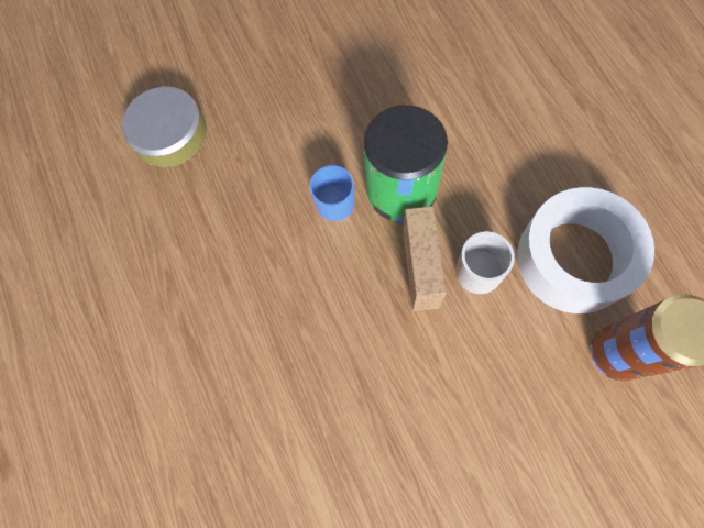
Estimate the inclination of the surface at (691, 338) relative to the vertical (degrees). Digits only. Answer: 90
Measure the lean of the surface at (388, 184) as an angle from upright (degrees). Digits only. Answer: 0
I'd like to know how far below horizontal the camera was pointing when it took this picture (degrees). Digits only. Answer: 73
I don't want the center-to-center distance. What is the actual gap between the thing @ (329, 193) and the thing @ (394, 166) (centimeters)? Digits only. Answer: 1.3
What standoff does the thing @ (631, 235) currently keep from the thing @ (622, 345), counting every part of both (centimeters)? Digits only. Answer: 1.7
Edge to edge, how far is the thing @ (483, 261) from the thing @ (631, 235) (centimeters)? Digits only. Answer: 1.7
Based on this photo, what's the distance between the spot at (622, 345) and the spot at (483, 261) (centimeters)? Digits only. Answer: 15.2
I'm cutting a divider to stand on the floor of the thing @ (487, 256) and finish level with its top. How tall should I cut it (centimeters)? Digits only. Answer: 4.6
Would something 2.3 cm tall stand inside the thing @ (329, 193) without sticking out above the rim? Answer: yes
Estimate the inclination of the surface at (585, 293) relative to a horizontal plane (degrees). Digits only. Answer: 0
